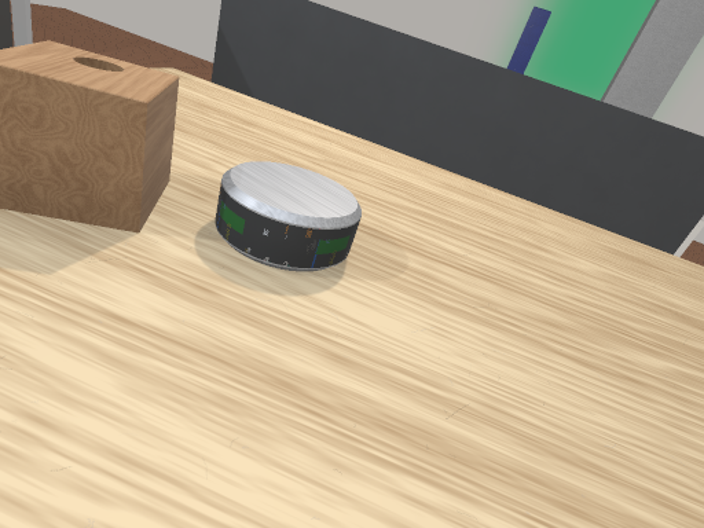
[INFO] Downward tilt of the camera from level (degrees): 28
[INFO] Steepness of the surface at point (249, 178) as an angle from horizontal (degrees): 0
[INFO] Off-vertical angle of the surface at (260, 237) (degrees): 0
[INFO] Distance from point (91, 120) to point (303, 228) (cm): 10.9
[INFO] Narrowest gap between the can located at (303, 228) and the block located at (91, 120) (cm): 3.6
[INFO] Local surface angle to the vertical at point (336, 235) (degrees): 0
